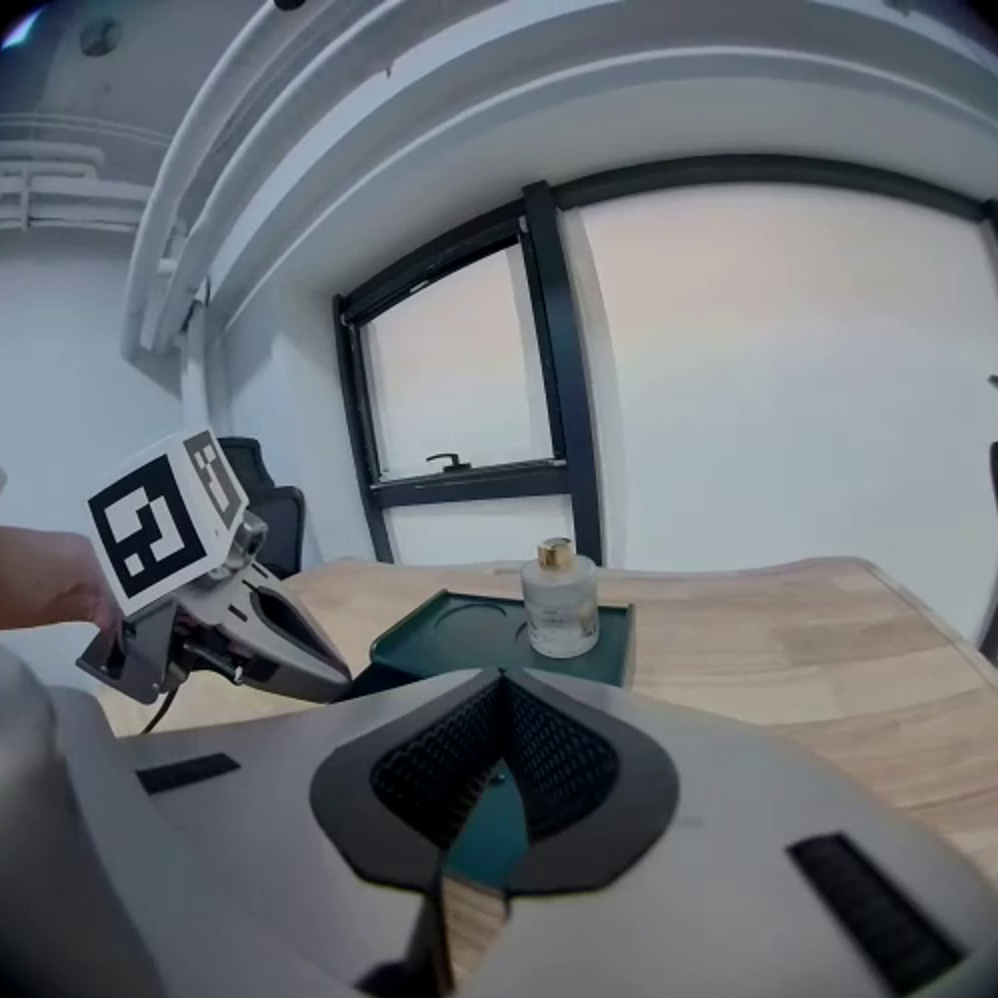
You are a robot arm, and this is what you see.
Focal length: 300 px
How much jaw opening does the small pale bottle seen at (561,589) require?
A grasp on the small pale bottle seen at (561,589) requires a jaw opening of about 5.9 cm.

